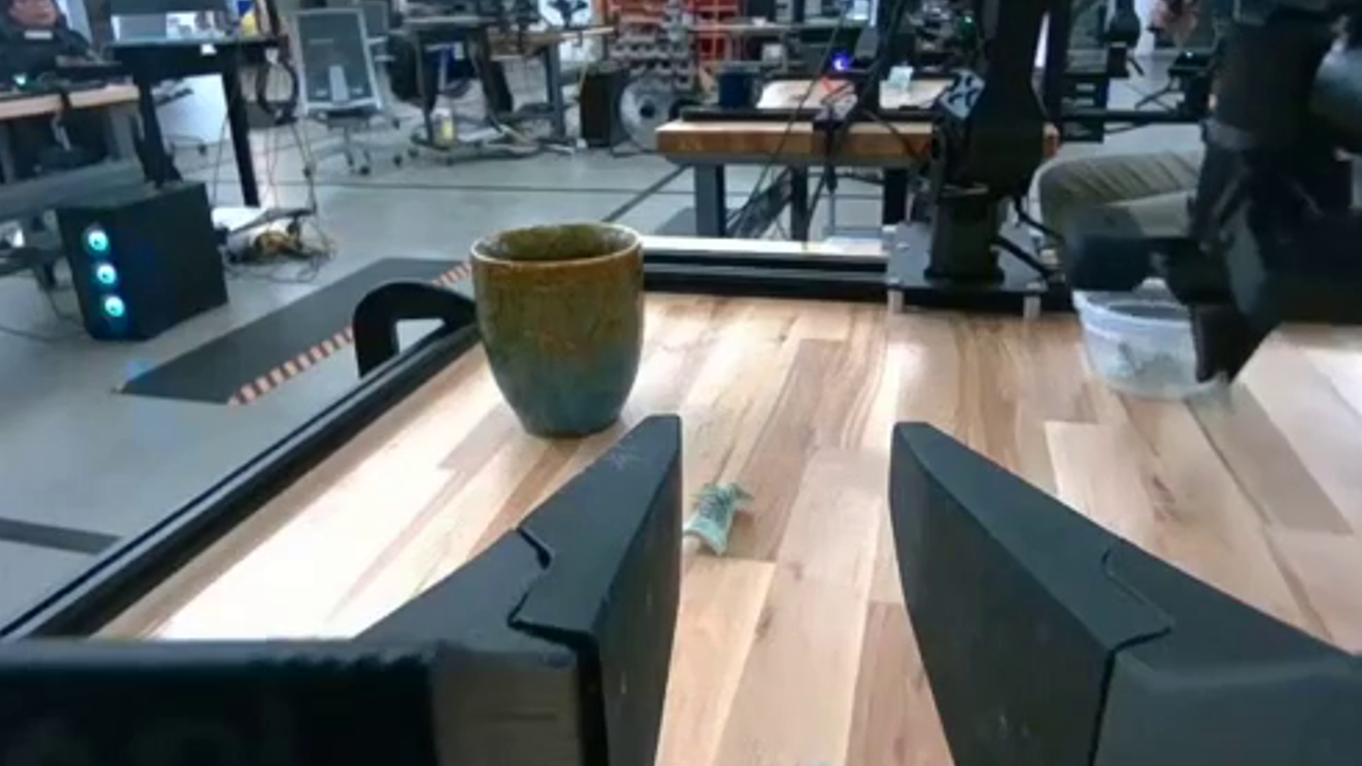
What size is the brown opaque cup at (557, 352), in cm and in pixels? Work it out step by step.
True size ~ 13.0 cm
Edge pixels: (557, 226), (557, 434)
Size in pixels = 434 - 226 = 208 px
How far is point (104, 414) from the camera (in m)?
2.734
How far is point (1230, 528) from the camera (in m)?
0.432
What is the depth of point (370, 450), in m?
0.545
